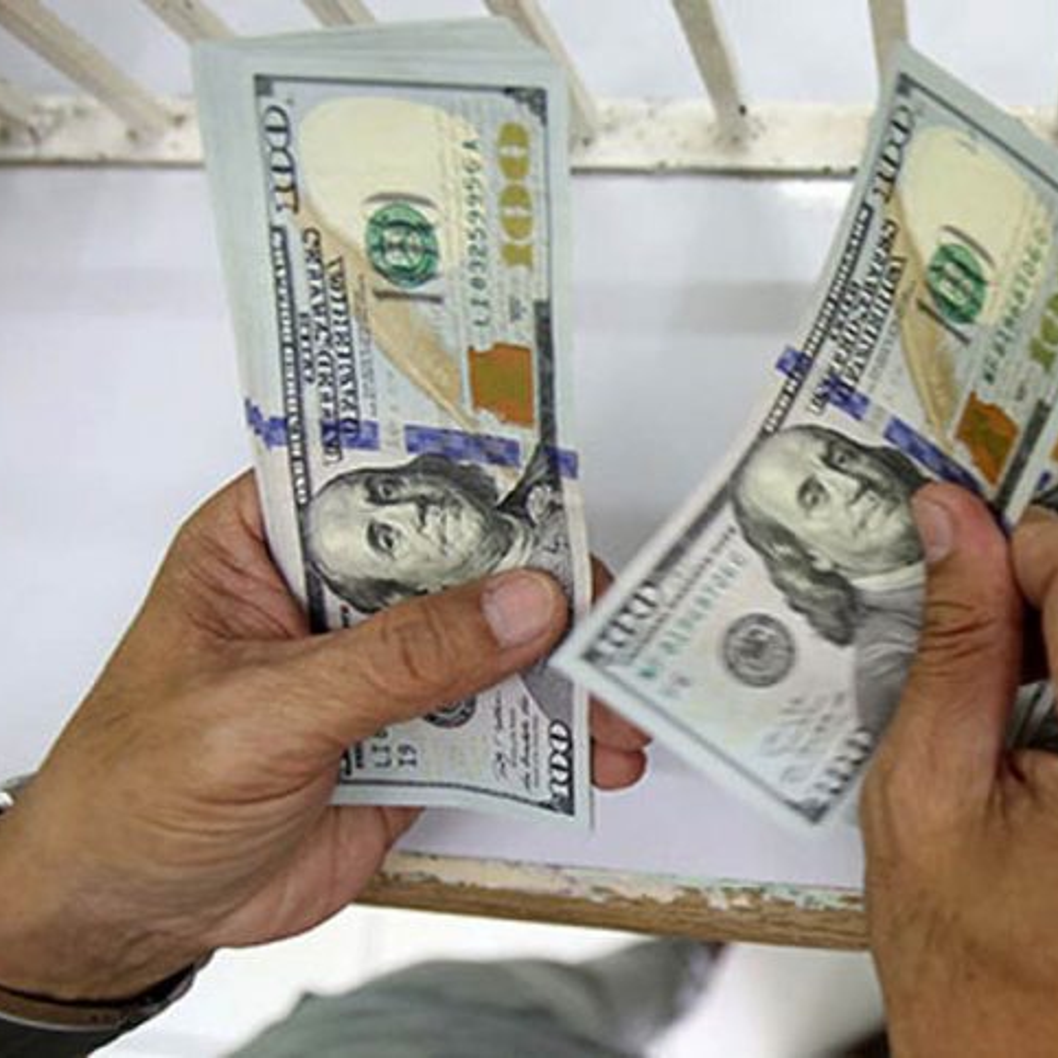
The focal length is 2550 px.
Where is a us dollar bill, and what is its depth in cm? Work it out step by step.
Pixel: (412, 358)
Opposite edges: (360, 29), (478, 805)
Size in pixels = sqrt((478 - 360)^2 + (805 - 29)^2) = 785 px
True size ≈ 15.7 cm
Depth = focal length * true size / size in pixels = 2550 * 15.7 / 785 = 51.0 cm
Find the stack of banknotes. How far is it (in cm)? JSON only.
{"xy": [1004, 412], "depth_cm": 50.9}
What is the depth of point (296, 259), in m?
0.507
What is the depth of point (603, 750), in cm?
54.9
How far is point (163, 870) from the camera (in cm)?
52.3
